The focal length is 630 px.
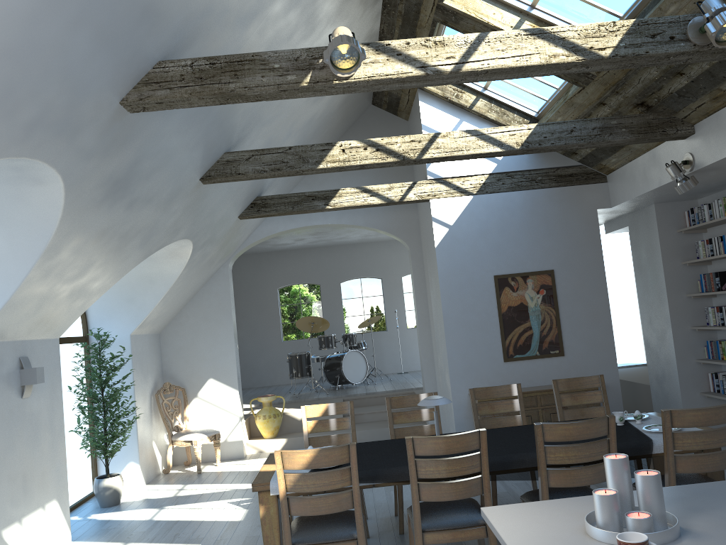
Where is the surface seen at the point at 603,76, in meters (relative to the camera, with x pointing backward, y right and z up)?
(-5.71, 2.18, 1.77)

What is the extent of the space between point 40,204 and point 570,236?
19.3 feet

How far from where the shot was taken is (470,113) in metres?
7.79

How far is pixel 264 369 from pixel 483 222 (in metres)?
7.65

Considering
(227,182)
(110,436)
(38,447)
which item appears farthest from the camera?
(110,436)

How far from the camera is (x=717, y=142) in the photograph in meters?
5.48

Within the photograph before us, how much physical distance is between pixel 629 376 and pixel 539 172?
375 cm

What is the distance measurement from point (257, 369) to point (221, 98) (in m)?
10.6

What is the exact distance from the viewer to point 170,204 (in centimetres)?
554

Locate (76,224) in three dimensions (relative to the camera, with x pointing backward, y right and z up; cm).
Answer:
(-437, -199, 33)

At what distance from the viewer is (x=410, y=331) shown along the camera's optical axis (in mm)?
13969

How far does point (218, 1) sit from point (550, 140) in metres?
3.29

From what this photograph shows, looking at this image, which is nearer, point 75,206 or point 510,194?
point 75,206

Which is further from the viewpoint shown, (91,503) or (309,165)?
(91,503)

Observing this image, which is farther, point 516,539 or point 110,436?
point 110,436

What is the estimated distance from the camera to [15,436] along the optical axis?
482 cm

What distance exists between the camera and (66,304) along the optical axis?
5.26 m

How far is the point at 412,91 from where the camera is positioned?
7.97 m

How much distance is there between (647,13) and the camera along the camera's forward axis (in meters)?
4.74

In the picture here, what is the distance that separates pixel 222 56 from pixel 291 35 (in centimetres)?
142

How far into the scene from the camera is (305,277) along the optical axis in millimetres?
14012

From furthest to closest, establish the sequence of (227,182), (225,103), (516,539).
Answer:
(227,182)
(225,103)
(516,539)

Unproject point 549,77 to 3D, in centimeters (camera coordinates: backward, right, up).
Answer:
(-675, 201, 209)
